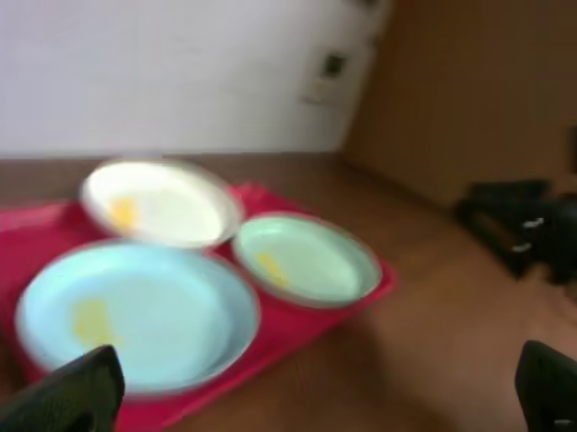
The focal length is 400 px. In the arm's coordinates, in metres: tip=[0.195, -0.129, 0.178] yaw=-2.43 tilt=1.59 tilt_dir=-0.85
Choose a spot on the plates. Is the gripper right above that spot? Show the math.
Plates: at (136, 311)
Spot straight below the gripper: below the image
Gap right in the image ≈ -0.110 m
Gap up in the image ≈ 0.215 m
Image right, in the arm's axes = (cos(yaw), sin(yaw)) = (cos(-2.43), sin(-2.43)) = (-0.757, -0.653)
Image up, in the arm's axes = (-sin(yaw), cos(yaw)) = (0.653, -0.757)
Move = gap right × image right + gap up × image up = -0.110 × (-0.757, -0.653) + 0.215 × (0.653, -0.757) = (0.224, -0.091) m
Goal = tip + move = (0.195, -0.129) + (0.224, -0.091) = (0.419, -0.220) m
Distance to move = √(0.224² + (-0.091)²) = 0.242 m
Lined up (within 0.02 m)? 0.242 ≥ 0.02, so no
